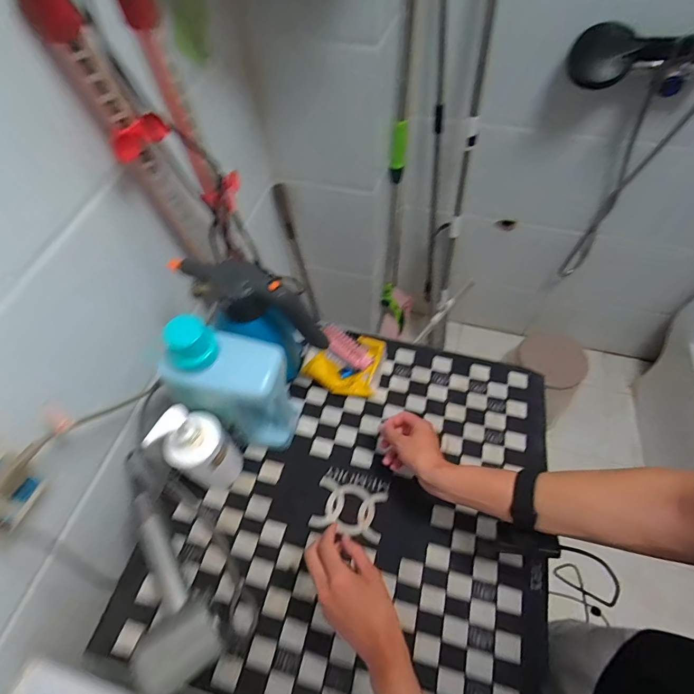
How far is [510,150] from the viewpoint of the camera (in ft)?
3.479

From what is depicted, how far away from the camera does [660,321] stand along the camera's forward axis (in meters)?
1.519

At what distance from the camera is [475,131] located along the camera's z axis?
3.285 feet

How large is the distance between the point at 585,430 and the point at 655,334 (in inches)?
18.35

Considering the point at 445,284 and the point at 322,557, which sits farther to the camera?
the point at 445,284

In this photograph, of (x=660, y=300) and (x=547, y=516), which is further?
(x=660, y=300)

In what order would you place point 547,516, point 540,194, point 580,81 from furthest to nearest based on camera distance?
point 540,194
point 580,81
point 547,516

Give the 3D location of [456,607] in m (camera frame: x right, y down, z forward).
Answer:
(0.152, 0.362, 0.563)

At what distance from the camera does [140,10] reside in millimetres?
424

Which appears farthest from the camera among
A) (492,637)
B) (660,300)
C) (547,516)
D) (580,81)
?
(660,300)

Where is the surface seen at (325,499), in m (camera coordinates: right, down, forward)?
(-0.035, 0.242, 0.640)

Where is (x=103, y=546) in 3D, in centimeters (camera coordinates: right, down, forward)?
(-39.5, 32.3, 65.5)

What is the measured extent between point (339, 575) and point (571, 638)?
1.489 ft

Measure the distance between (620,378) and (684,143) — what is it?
3.506ft

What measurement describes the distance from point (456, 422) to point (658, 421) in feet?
4.081

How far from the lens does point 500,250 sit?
1451 mm

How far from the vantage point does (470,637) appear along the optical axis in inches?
21.46

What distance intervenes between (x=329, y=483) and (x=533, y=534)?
30.8 cm

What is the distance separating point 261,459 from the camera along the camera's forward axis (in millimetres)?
675

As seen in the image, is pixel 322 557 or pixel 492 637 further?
pixel 492 637

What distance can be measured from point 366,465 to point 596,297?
129.9 cm

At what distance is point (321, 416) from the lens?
2.356 ft

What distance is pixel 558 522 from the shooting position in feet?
1.426
